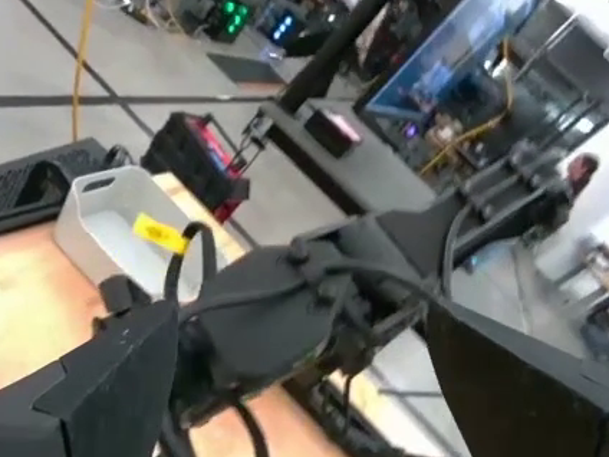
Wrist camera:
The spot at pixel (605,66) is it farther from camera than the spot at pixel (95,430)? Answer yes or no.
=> yes
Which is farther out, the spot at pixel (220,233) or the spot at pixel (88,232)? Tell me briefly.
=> The spot at pixel (220,233).
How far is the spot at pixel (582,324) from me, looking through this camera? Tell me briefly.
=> Its depth is about 5.507 m.
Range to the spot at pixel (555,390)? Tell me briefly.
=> About 0.070 m from the camera.
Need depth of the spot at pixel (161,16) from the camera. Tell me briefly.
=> That's 4.018 m.
